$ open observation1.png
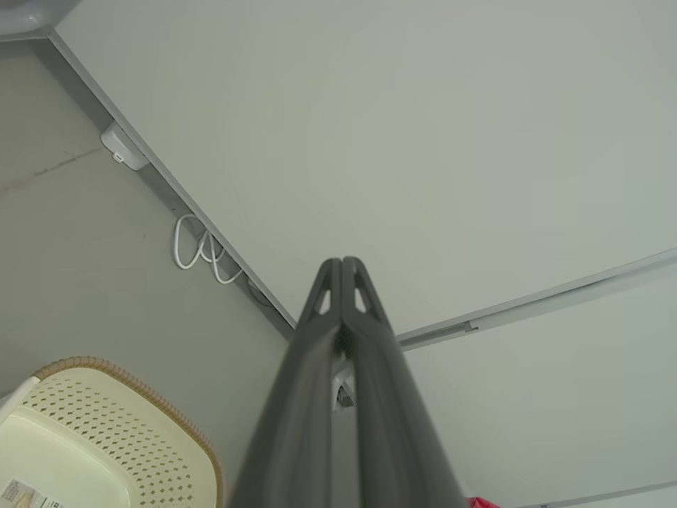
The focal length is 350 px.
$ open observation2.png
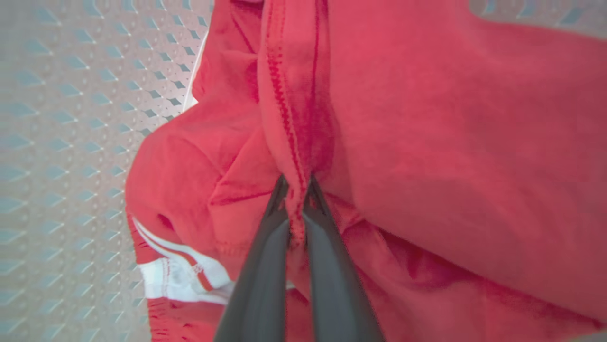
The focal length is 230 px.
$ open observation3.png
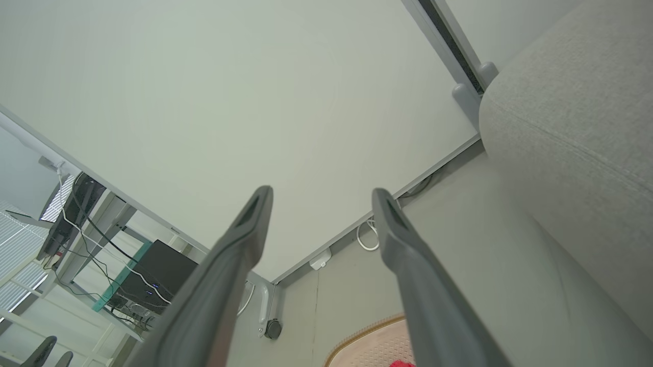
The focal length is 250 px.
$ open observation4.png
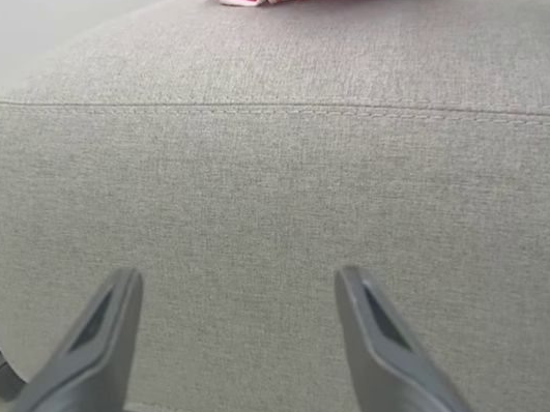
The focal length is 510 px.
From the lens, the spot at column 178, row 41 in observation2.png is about 15.5 cm away.
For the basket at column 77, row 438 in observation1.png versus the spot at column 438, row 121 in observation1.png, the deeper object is the spot at column 438, row 121 in observation1.png.
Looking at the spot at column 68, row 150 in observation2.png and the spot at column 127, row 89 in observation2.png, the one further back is the spot at column 127, row 89 in observation2.png.
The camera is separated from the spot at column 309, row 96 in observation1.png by 59.6 cm.
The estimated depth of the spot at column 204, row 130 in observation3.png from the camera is 69.6 cm.
